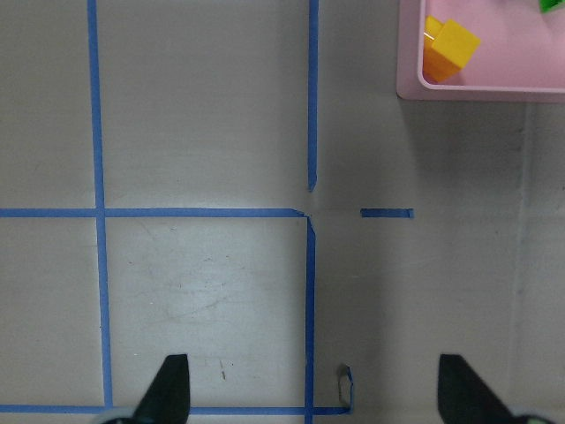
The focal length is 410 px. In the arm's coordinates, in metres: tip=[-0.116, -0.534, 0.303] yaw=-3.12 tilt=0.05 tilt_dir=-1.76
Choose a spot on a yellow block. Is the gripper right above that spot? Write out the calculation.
Yellow block: pixel (450, 49)
Spot straight below the gripper: (295, 247)
Offset right in the image ≈ 0.146 m
Offset up in the image ≈ 0.194 m
Image right, in the arm's axes = (cos(yaw), sin(yaw)) = (cos(-3.12), sin(-3.12)) = (-1.000, -0.022)
Image up, in the arm's axes = (-sin(yaw), cos(yaw)) = (0.022, -1.000)
Move = offset right * image right + offset up * image up = 0.146 * (-1.000, -0.022) + 0.194 * (0.022, -1.000) = (-0.142, -0.197) m
New position = tip + move = (-0.116, -0.534) + (-0.142, -0.197) = (-0.258, -0.731) m
Length of the move = sqrt((-0.142)^2 + (-0.197)^2) = 0.243 m
Lined up (within 0.02 m)? 0.243 >= 0.02, so no
